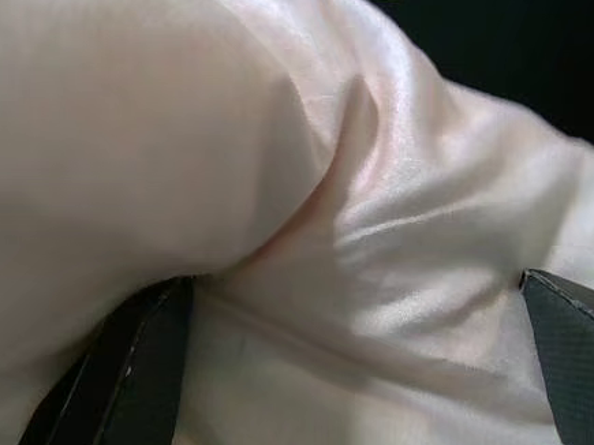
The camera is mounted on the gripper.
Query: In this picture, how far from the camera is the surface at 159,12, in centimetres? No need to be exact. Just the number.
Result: 7
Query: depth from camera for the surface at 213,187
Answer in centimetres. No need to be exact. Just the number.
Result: 8
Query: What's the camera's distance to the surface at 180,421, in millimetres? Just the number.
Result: 102
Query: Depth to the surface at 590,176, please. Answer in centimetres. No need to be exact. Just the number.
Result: 12
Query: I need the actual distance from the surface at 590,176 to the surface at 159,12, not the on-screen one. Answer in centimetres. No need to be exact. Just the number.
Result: 10
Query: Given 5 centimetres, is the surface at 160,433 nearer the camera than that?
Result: nope
